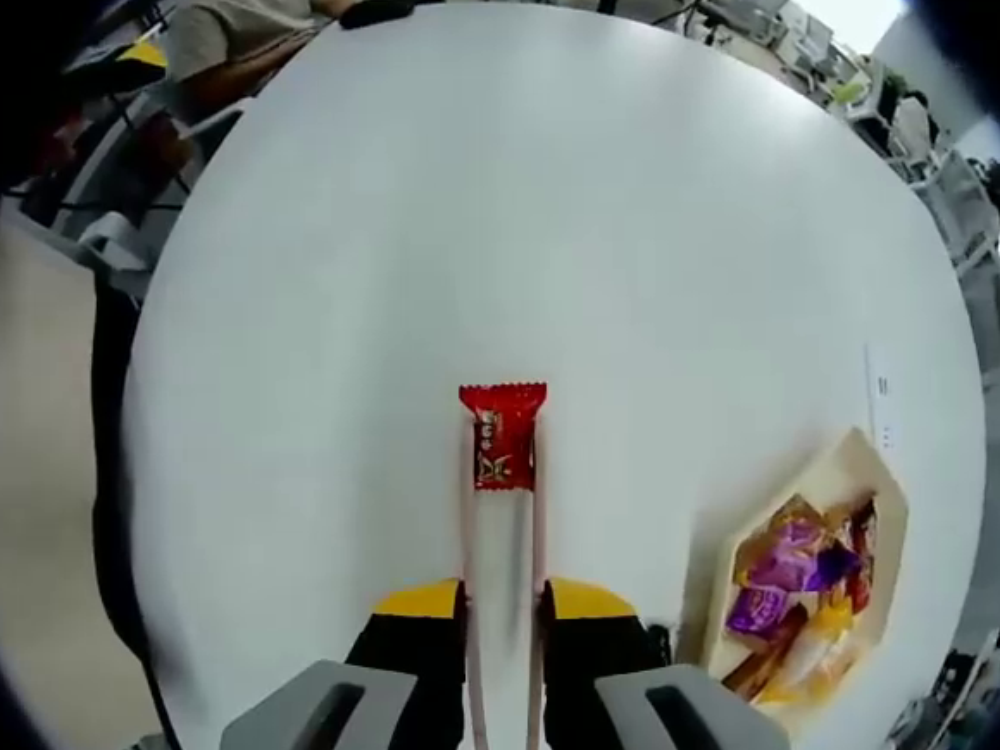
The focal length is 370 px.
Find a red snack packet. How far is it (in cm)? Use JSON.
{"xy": [506, 407], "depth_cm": 12.5}
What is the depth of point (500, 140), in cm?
18.8
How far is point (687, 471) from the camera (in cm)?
16.2
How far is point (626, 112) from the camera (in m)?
0.20
